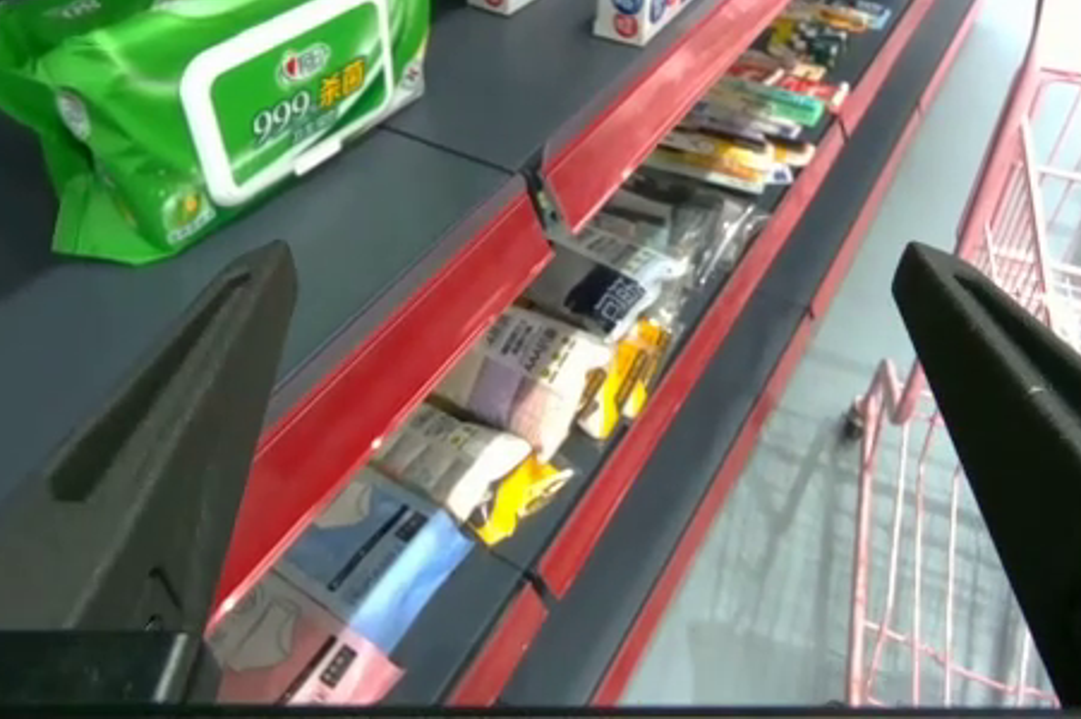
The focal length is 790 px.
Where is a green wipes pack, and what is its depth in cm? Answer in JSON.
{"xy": [197, 70], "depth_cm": 30.5}
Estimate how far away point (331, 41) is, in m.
0.348
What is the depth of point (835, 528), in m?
1.248
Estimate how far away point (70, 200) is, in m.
0.342
